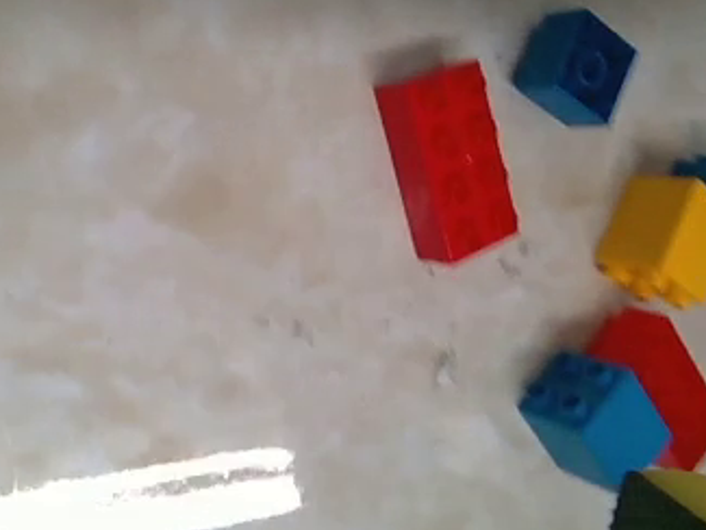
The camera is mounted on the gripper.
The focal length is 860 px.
Guess how far the spot at pixel (77, 11) is from the lens. Use a full sentence. Answer: The spot at pixel (77, 11) lies at roughly 23.3cm from the camera.
Tell me how far into the scene the spot at pixel (578, 22) sits, measured from the camera. Use a full sentence. Answer: The spot at pixel (578, 22) sits 30.8cm from the camera.
Determine the additional camera distance of the spot at pixel (274, 459) over the spot at pixel (3, 235). Use a full sentence. Answer: Depth-wise, the spot at pixel (274, 459) exceeds the spot at pixel (3, 235) by 5.9cm.
Determine whether the spot at pixel (237, 174) is located at a distance greater than 20cm from the camera. Answer: Yes.
How far does the spot at pixel (96, 268) lie from the point of view of this shot? Use a full sentence. Answer: Relative to the camera, the spot at pixel (96, 268) sits at a depth of 24.6cm.
Need depth of the spot at pixel (576, 11) from the camera. Use a full sentence. Answer: The estimated depth of the spot at pixel (576, 11) from the camera is 31.1cm.
